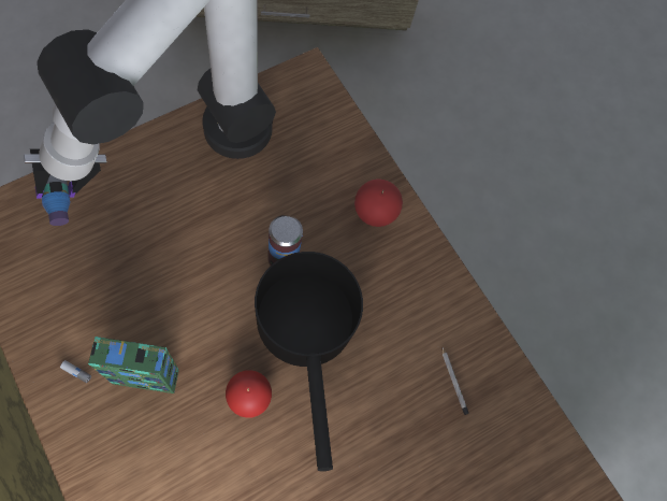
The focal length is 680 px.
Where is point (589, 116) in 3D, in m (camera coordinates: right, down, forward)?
(0.856, -0.449, 2.335)

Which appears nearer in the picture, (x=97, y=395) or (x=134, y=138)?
(x=97, y=395)

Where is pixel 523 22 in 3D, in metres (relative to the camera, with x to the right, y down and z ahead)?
(0.672, -0.810, 2.453)

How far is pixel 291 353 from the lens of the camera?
1.021 metres

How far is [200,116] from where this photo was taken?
1258 mm

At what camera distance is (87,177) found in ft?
3.402

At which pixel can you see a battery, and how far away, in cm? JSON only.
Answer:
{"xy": [75, 371], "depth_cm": 105.4}

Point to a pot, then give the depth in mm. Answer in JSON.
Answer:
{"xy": [309, 321], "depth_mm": 1134}

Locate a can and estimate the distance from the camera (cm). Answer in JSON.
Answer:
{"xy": [284, 238], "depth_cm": 104.3}

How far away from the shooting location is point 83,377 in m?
1.052

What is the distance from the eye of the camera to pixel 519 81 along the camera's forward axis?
7.742ft

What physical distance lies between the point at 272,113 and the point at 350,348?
1.392 ft

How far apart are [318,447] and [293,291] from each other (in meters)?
0.290

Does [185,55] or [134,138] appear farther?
[185,55]

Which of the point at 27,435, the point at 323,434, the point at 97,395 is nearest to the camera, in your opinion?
the point at 323,434

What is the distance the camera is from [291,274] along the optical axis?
3.802ft

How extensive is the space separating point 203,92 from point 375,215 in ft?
1.188

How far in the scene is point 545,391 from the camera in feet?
3.730

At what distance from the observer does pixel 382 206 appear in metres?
1.149

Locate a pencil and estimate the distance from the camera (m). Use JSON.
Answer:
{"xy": [454, 383], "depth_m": 1.118}

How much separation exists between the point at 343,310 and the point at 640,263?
54.08 inches
